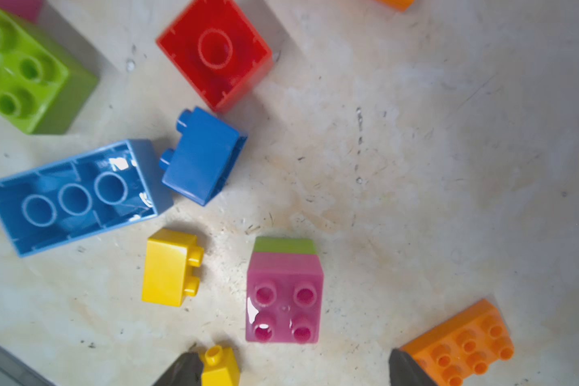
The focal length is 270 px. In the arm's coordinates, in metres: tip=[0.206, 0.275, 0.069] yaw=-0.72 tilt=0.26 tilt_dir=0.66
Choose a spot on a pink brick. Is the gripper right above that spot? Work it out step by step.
Pink brick: pixel (283, 276)
Where the gripper would land: (295, 324)
Offset right in the picture ≈ -0.004 m
Offset up in the picture ≈ 0.019 m
Picture right, in the arm's axes = (cos(yaw), sin(yaw)) = (cos(-0.72), sin(-0.72)) = (0.752, -0.659)
Picture up, in the arm's axes = (-sin(yaw), cos(yaw)) = (0.659, 0.752)
Move = offset right · picture right + offset up · picture up = -0.004 · (0.752, -0.659) + 0.019 · (0.659, 0.752) = (0.010, 0.017) m
New position = tip + move = (0.206, 0.275) + (0.010, 0.017) = (0.216, 0.292) m
Distance to move = √(0.010² + 0.017²) = 0.01972 m
Lined up (within 0.02 m)? 0.01972 < 0.02, so yes
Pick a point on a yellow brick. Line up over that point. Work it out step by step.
Yellow brick: pixel (176, 254)
Where the gripper would land: (295, 324)
Offset right in the picture ≈ -0.056 m
Offset up in the picture ≈ 0.020 m
Picture right, in the arm's axes = (cos(yaw), sin(yaw)) = (cos(-0.72), sin(-0.72)) = (0.752, -0.659)
Picture up, in the arm's axes = (-sin(yaw), cos(yaw)) = (0.659, 0.752)
Move = offset right · picture right + offset up · picture up = -0.056 · (0.752, -0.659) + 0.020 · (0.659, 0.752) = (-0.029, 0.052) m
New position = tip + move = (0.206, 0.275) + (-0.029, 0.052) = (0.177, 0.327) m
Distance to move = √((-0.029)² + 0.052²) = 0.060 m
Lined up to begin with (within 0.02 m)? 0.060 ≥ 0.02, so no
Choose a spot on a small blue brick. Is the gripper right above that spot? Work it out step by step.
Small blue brick: pixel (197, 165)
Where the gripper would land: (295, 324)
Offset right in the picture ≈ -0.038 m
Offset up in the picture ≈ 0.060 m
Picture right, in the arm's axes = (cos(yaw), sin(yaw)) = (cos(-0.72), sin(-0.72)) = (0.752, -0.659)
Picture up, in the arm's axes = (-sin(yaw), cos(yaw)) = (0.659, 0.752)
Move = offset right · picture right + offset up · picture up = -0.038 · (0.752, -0.659) + 0.060 · (0.659, 0.752) = (0.011, 0.070) m
New position = tip + move = (0.206, 0.275) + (0.011, 0.070) = (0.217, 0.345) m
Distance to move = √(0.011² + 0.070²) = 0.071 m
Lined up (within 0.02 m)? 0.071 ≥ 0.02, so no
